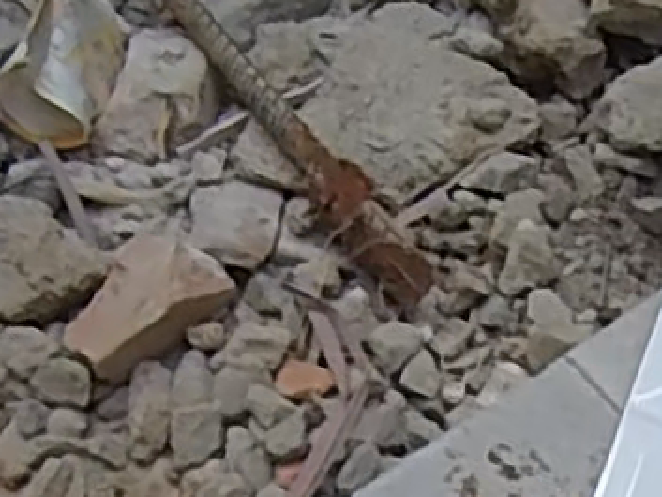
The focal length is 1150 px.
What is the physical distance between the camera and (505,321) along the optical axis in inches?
22.16

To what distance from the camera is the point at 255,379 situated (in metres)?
0.550

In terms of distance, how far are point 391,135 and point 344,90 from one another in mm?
40

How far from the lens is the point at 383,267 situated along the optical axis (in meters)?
0.559

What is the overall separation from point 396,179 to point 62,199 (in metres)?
0.180

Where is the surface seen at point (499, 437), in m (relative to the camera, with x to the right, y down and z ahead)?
(0.066, 0.074, 0.462)

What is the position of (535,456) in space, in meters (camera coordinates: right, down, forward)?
(0.079, 0.080, 0.457)

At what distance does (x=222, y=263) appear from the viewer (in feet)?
1.903

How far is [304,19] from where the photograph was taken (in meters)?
0.681

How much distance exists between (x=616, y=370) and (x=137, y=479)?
22.3 cm

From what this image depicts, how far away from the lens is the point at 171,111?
632mm

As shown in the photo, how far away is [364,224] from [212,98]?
0.443ft

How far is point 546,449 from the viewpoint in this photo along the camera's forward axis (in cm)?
46.0

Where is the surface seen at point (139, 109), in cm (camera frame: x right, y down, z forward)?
(-10.7, -7.8, 64.2)

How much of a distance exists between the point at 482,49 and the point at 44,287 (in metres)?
0.267

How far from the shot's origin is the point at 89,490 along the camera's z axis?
1.763 ft

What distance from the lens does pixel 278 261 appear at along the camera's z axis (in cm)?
60.3
